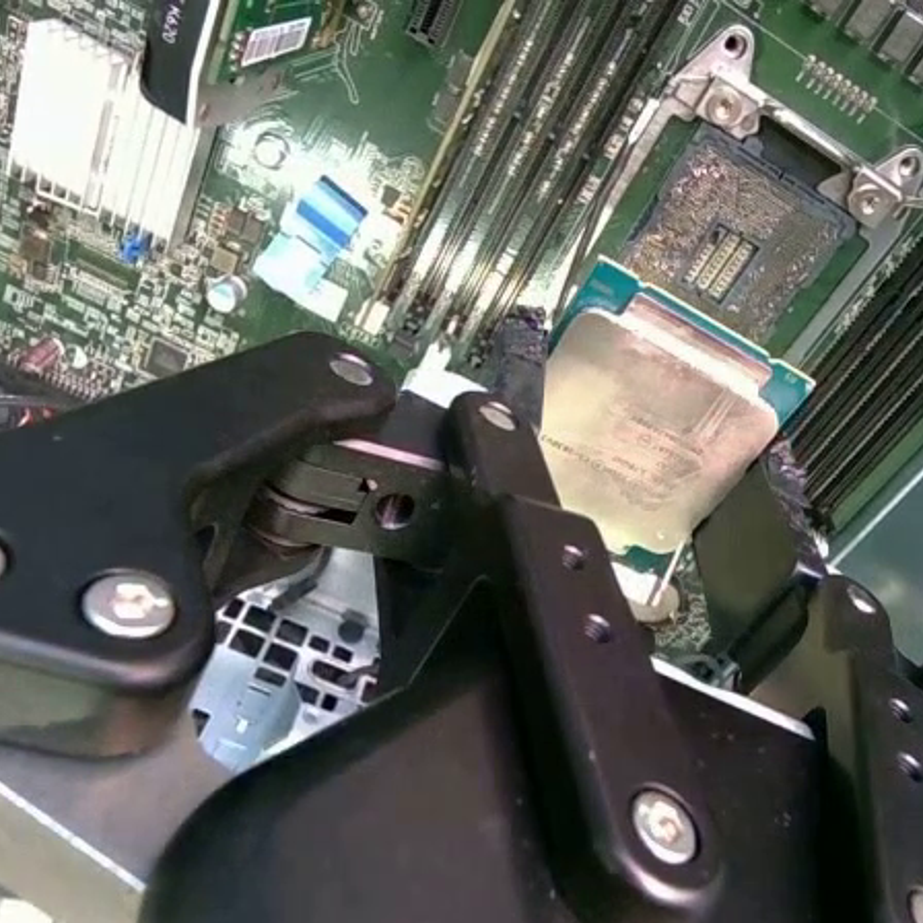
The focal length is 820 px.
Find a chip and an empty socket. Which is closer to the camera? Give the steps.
Chip: at (660, 423), depth ≈ 14.4 cm
Empty socket: at (753, 217), depth ≈ 22.0 cm
Compare the depths: 14.4 < 22.0
Closer: chip
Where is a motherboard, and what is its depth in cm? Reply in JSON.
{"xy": [361, 124], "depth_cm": 21.5}
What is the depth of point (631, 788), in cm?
6.3
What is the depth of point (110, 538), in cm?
6.5
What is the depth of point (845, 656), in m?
0.102
